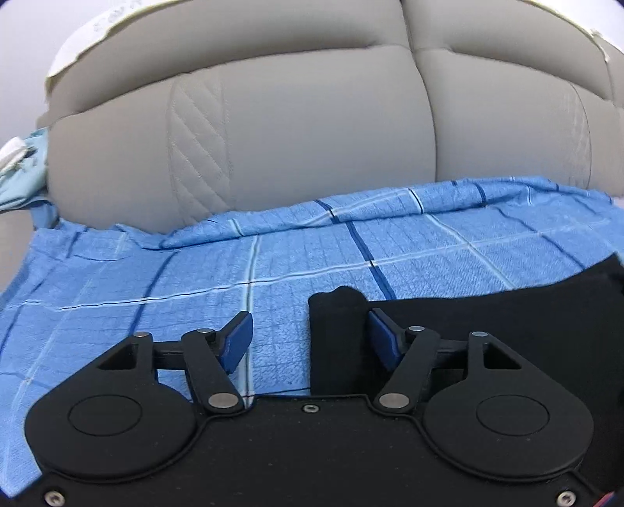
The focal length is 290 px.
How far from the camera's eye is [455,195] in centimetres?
34.3

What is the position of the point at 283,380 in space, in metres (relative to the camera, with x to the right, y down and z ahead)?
(-0.016, 0.079, 0.159)

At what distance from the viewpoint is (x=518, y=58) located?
0.337 meters

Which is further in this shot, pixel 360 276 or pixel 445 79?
pixel 445 79

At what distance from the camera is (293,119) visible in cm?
34.5

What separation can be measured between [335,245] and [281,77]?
237mm

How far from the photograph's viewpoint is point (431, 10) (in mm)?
333

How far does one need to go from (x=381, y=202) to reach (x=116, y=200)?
14.62 inches

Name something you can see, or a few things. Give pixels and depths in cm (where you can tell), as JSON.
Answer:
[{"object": "padded beige headboard", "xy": [312, 117], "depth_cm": 34.7}, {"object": "pale blue cloth", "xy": [20, 183]}, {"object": "blue plaid bedsheet", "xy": [272, 264], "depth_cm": 26.7}]

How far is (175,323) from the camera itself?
20.9 cm

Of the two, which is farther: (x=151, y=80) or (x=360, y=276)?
(x=151, y=80)

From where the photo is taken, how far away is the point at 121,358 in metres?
0.076

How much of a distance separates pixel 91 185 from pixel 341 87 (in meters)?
0.400

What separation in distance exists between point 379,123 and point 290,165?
0.133 meters

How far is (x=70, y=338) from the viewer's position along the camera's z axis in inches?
7.43

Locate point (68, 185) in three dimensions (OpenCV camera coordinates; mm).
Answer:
(-408, -102, 354)

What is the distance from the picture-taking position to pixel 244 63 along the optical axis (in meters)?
0.340

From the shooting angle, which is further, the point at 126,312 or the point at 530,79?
the point at 530,79
